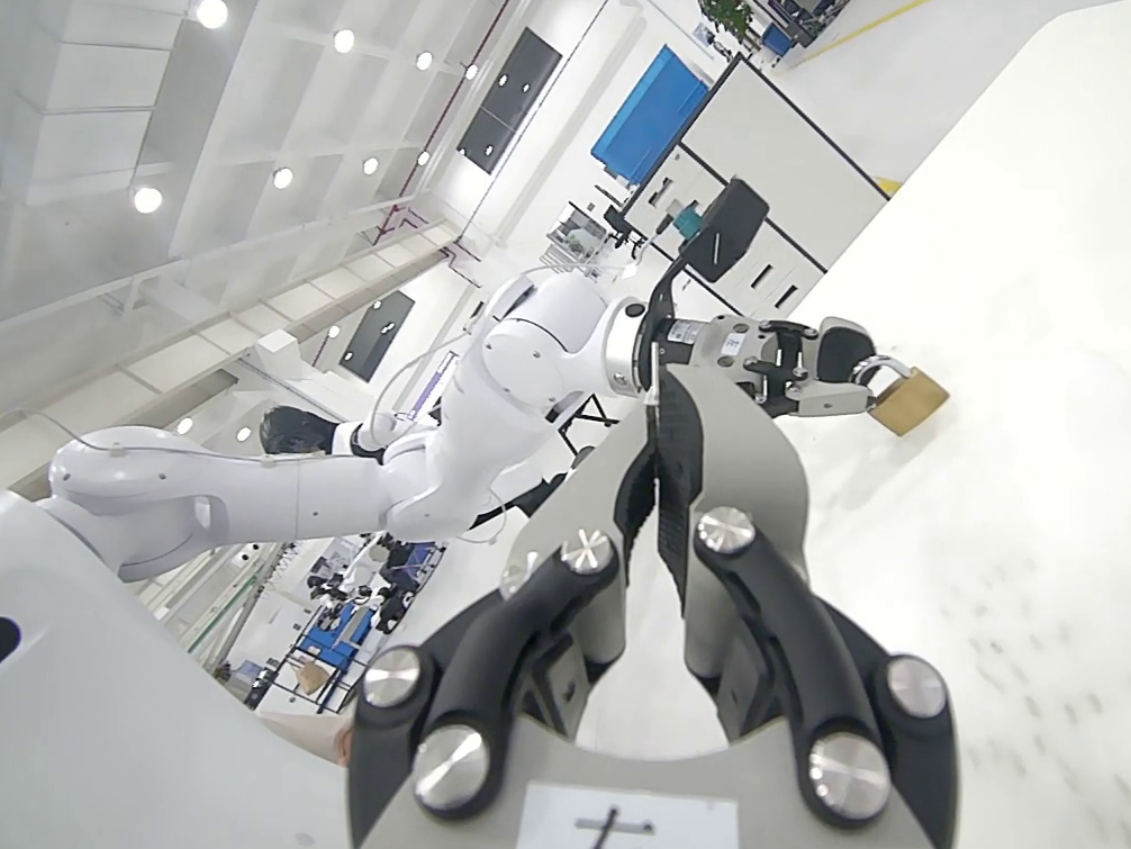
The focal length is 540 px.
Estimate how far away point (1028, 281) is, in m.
0.35
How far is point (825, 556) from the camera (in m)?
0.38
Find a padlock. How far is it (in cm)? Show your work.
Location: (916, 395)
Endpoints: (870, 414), (916, 369)
Apparent size = √((916 - 870)² + (414 - 369)²) = 64 px
Real size ≈ 4.2 cm
Depth = focal length · real size / apparent size = 540 · 4.2 / 64 = 35.4 cm
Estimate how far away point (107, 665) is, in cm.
32.5
